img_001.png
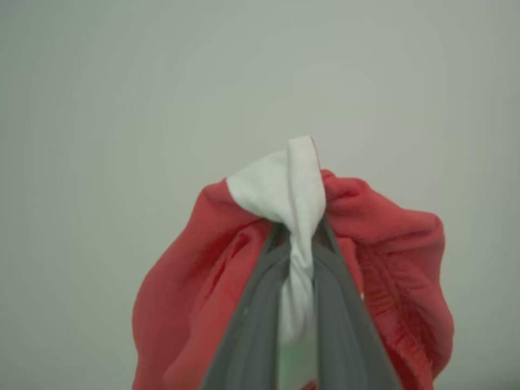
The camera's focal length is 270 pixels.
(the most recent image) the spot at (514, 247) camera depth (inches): 17.6
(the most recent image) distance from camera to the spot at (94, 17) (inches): 16.8
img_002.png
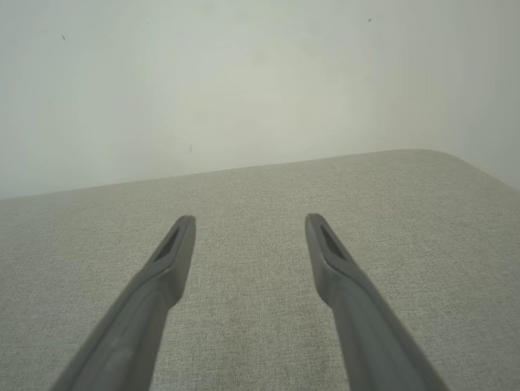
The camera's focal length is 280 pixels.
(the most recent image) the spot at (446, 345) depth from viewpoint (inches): 6.7
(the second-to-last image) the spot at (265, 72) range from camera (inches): 17.2
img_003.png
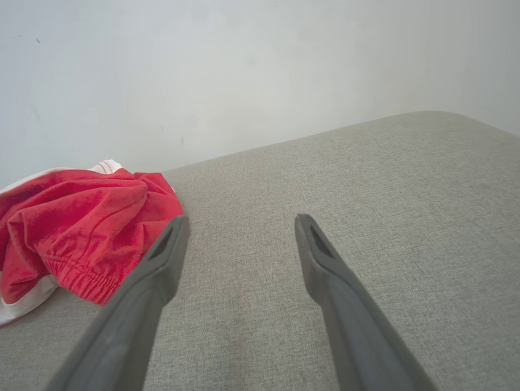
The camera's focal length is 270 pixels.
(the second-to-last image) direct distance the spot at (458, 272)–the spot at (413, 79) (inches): 18.9
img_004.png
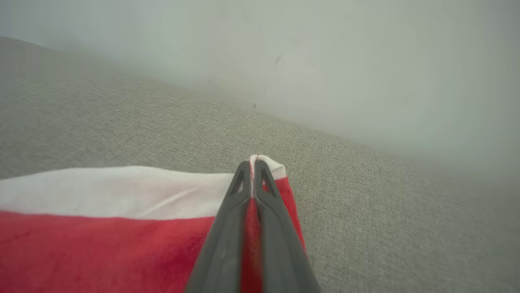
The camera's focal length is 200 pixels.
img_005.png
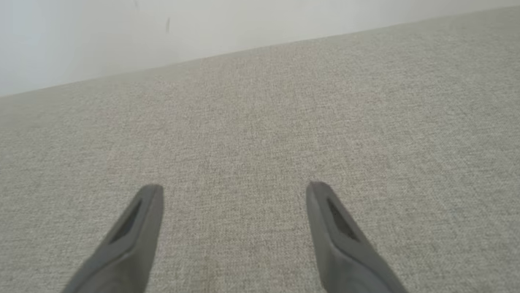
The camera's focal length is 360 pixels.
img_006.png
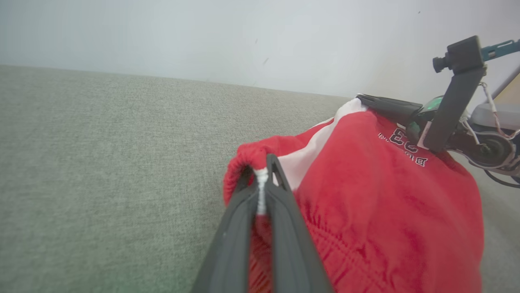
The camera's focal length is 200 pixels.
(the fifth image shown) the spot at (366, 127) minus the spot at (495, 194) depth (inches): 2.0
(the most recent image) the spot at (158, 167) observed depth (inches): 5.2
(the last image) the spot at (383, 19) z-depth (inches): 19.0
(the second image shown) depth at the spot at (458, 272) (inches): 8.6
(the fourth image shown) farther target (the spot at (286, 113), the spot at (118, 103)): spot at (286, 113)
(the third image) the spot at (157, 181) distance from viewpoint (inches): 11.4
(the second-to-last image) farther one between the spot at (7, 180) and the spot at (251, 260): spot at (7, 180)
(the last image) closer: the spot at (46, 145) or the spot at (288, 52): spot at (46, 145)
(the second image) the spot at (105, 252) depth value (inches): 11.3
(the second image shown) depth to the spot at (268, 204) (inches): 13.3
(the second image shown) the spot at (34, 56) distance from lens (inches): 21.5
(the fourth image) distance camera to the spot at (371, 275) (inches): 3.3
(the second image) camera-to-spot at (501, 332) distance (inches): 6.8
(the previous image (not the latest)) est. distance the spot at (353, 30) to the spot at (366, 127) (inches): 13.7
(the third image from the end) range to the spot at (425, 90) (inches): 9.7
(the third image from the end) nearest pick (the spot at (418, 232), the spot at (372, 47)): spot at (418, 232)
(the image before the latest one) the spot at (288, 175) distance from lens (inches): 7.2
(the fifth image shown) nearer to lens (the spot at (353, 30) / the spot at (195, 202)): spot at (195, 202)
